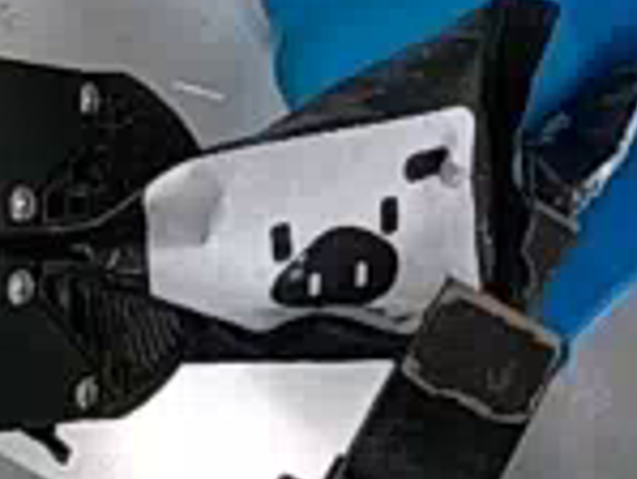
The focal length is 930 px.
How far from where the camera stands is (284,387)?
52.8 cm

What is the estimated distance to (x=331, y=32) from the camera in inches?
12.53

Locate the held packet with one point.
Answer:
(322, 233)

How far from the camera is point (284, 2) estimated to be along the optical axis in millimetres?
354

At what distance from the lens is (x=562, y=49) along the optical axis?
50.3 centimetres

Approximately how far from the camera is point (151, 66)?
376 millimetres

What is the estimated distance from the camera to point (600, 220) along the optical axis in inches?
22.39

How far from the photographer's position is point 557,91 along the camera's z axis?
51.8 cm

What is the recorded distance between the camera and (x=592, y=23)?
1.645 ft
